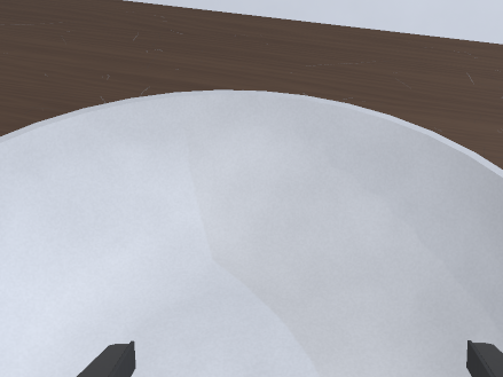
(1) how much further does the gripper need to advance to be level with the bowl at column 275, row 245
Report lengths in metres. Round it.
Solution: ~0.06m
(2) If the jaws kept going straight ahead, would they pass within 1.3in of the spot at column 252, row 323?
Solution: yes
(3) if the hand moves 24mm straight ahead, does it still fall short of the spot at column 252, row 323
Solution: yes
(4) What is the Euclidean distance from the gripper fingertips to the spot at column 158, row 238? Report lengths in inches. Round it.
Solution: ~3in
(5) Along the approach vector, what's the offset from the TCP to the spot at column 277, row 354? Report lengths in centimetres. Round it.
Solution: ~3cm
